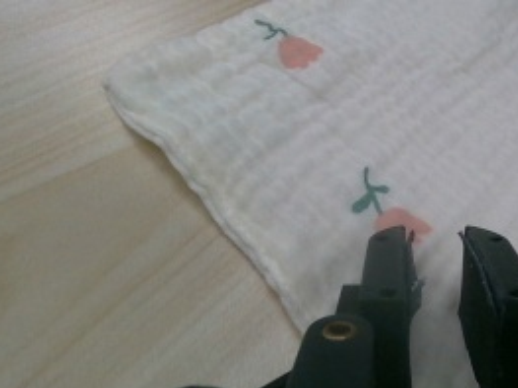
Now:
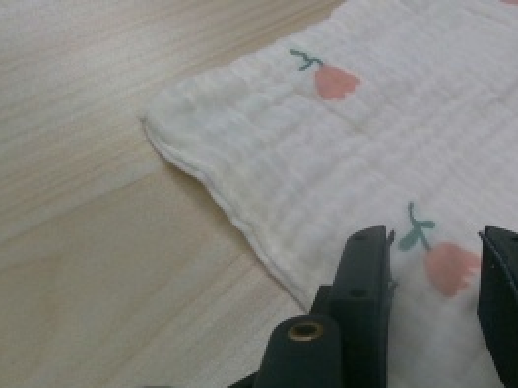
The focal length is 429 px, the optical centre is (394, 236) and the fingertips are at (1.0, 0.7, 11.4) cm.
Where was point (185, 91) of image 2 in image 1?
[148, 59]
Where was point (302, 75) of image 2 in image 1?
[266, 45]
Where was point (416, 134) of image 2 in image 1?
[377, 102]
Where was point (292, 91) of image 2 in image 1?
[255, 60]
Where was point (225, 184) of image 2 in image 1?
[182, 148]
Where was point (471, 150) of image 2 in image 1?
[431, 118]
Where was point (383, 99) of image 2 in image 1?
[345, 68]
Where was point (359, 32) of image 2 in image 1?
[326, 3]
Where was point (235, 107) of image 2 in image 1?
[198, 75]
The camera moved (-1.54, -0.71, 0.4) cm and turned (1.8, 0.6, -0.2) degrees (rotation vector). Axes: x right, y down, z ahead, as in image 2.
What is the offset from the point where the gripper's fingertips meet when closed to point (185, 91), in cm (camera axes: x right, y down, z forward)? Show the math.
Same point in image 1: (148, 59)
Lens distortion: small
With the camera's turn undone = (148, 59) rotated by (-1.8, -0.6, 0.2) degrees = (146, 73)
Disparity in x = 146 - 185 = -39 px
Pixels from centre = 146 - 394 = -248 px
Depth = (focal length · move right - pixels from centre · move ahead) / disparity = (429 · (-1.54) - (-248) · 0.4) / (-39) = (-660.66 - (-99.2)) / (-39) = -561.46 / (-39) = 14.4 cm
Right of the camera = (x - centre x) · depth / focal length = (185 - 394) · 14.4 / 429 = -7.0 cm
Down from the camera = (y - centre y) · depth / focal length = (91 - 236) · 14.4 / 429 = -4.9 cm
From the fingertips = (right, down, depth) - fingertips = (-7.0, -4.9, 14.4) - (1.0, 0.7, 11.4) = (-8.0, -5.6, 3.0) cm
Would closing now pinch that exact spot? no
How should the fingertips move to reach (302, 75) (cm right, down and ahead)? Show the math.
Same point in image 1: (266, 45)
Lens distortion: small
With the camera's turn undone = (266, 45) rotated by (-1.8, -0.6, 0.2) degrees = (263, 60)
Disparity in x = 263 - 302 = -39 px
Pixels from centre = 263 - 394 = -131 px
Depth = (focal length · move right - pixels from centre · move ahead) / disparity = (429 · (-1.54) - (-131) · 0.4) / (-39) = (-660.66 - (-52.4)) / (-39) = -608.26 / (-39) = 15.6 cm
Right of the camera = (x - centre x) · depth / focal length = (302 - 394) · 15.6 / 429 = -3.3 cm
Down from the camera = (y - centre y) · depth / focal length = (75 - 236) · 15.6 / 429 = -5.9 cm
From the fingertips = (right, down, depth) - fingertips = (-3.3, -5.9, 15.6) - (1.0, 0.7, 11.4) = (-4.3, -6.6, 4.2) cm
Would closing now pinch that exact spot? no
